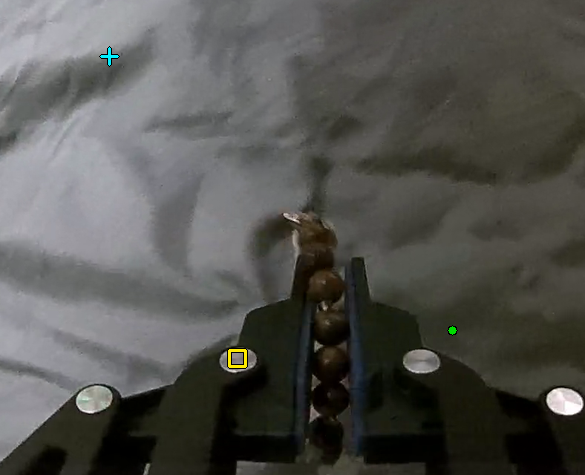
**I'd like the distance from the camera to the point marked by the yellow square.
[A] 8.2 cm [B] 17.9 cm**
[A] 8.2 cm

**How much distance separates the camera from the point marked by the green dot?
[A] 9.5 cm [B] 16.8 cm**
[B] 16.8 cm

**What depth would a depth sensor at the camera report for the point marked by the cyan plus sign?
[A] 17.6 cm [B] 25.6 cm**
[A] 17.6 cm

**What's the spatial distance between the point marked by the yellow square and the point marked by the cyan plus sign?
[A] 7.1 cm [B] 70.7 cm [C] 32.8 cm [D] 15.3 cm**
[D] 15.3 cm

